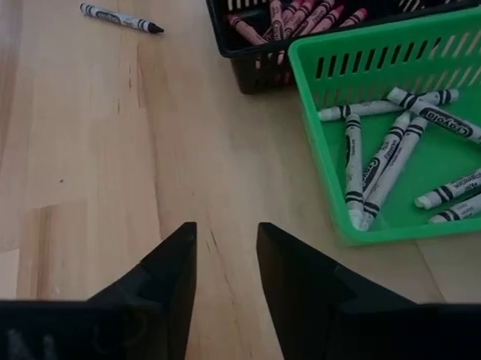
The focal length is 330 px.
Which horizontal and vertical shift centers the end effector on the green tray located at (419, 131), in centimetres? Count left and up as positive.
Answer:
[-11.9, +1.9]
Estimate how far from the lens the green tray located at (419, 131) is. Give it in centimetres.
Answer:
19.1
